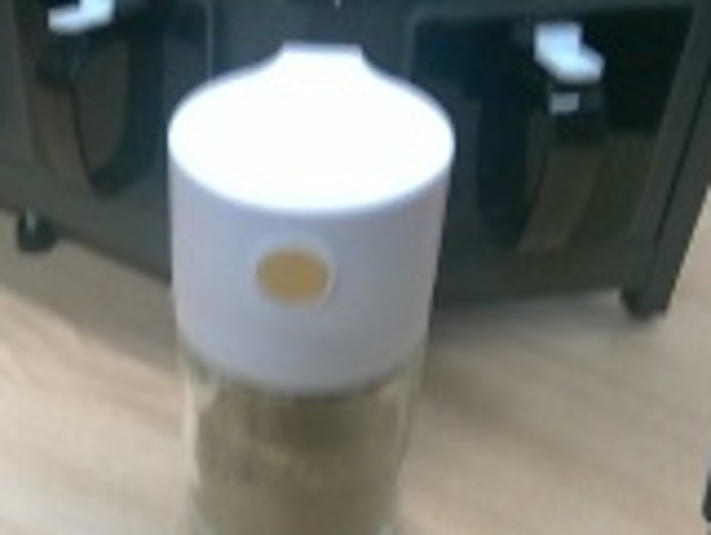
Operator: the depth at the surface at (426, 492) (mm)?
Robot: approximately 298 millimetres
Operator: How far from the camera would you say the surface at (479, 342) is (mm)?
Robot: approximately 358 millimetres
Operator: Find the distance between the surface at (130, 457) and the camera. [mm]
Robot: approximately 297 millimetres
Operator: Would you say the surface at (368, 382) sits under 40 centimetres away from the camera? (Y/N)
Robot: Y
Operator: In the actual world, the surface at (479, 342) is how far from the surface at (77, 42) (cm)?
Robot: approximately 17.6 centimetres
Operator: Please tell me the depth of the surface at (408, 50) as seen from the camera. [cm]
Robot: approximately 27.8 centimetres
